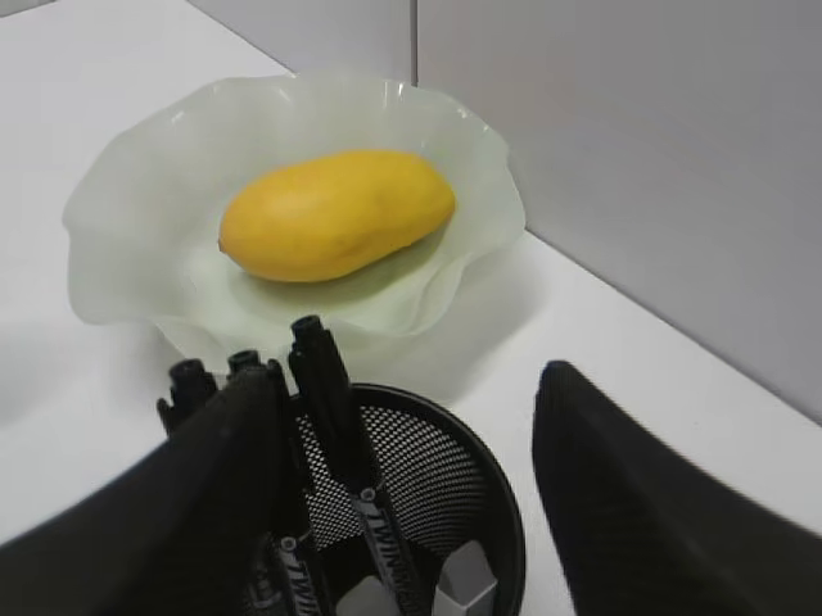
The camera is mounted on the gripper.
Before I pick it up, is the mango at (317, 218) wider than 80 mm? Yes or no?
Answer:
no
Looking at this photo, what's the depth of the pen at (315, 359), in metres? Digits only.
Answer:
0.146
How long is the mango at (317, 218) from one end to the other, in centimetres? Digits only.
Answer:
12.3
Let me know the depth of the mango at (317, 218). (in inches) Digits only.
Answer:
11.9
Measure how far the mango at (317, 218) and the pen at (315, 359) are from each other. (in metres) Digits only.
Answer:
0.164
